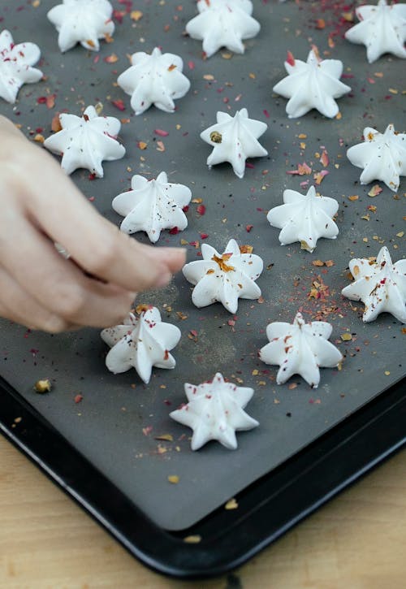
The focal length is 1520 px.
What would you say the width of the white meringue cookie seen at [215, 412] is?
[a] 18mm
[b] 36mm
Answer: [b]
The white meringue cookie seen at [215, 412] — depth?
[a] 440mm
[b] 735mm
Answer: [b]
